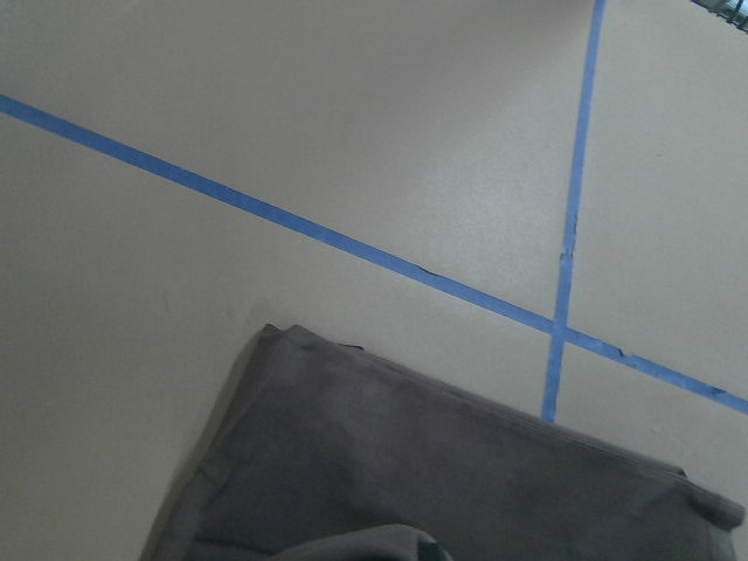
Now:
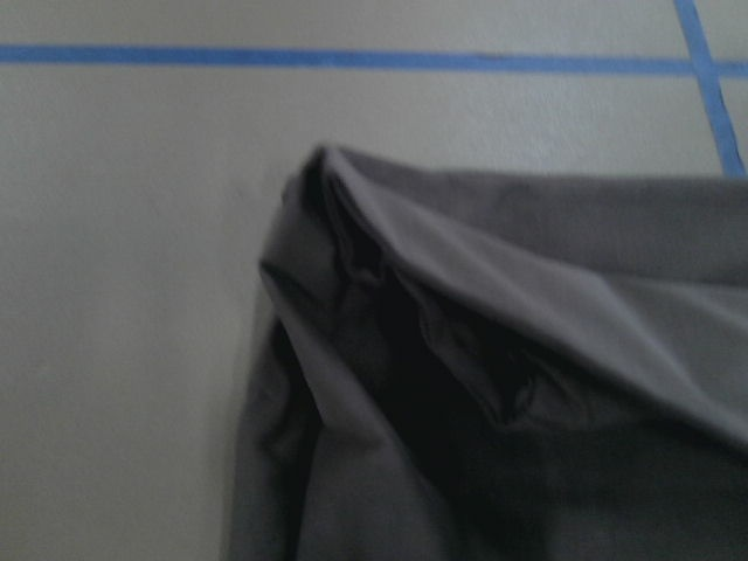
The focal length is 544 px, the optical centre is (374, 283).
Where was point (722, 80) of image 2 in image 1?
[567, 343]
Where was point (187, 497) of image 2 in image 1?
[119, 518]
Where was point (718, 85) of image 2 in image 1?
[562, 346]
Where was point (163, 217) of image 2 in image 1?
[168, 311]
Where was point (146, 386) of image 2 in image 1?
[116, 431]
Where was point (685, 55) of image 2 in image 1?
[551, 317]
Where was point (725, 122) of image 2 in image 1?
[556, 373]
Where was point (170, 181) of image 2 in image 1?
[182, 285]
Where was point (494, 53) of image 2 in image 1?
[432, 270]
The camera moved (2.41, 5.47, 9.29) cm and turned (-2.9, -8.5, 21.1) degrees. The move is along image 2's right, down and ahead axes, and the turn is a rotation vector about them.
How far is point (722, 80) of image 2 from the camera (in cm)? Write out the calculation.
Match in image 1: (567, 343)
Lens distortion: small
Corrected for the turn = (567, 343) rotated by (2.9, 8.5, -21.1) degrees = (666, 225)
Disparity in y = 225 - 80 = 145 px
Pixels from centre = 225 - 283 = -58 px
Depth = (focal length * move down - pixels from centre * move ahead) / disparity = (544 * 5.47 - (-58) * 9.29) / 145 = (2975.68 - (-538.82)) / 145 = 3514.5 / 145 = 24.2 cm
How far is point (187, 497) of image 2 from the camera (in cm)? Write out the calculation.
Match in image 1: (119, 518)
Lens distortion: small
Corrected for the turn = (119, 518) rotated by (2.9, 8.5, -21.1) degrees = (302, 534)
Disparity in x = 302 - 187 = 115 px
Pixels from centre = 302 - 374 = -72 px
Depth = (focal length * move right - pixels from centre * move ahead) / disparity = (544 * 2.41 - (-72) * 9.29) / 115 = (1311.04 - (-668.88)) / 115 = 1979.92 / 115 = 17.2 cm
